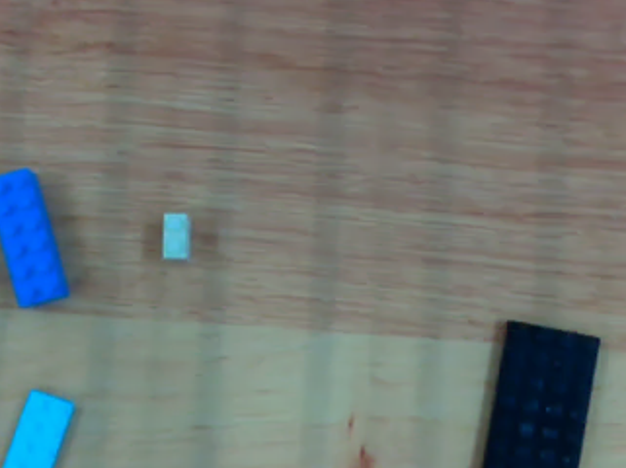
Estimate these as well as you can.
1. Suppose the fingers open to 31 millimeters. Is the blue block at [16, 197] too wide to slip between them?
No
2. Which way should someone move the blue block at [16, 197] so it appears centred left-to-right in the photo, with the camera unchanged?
right
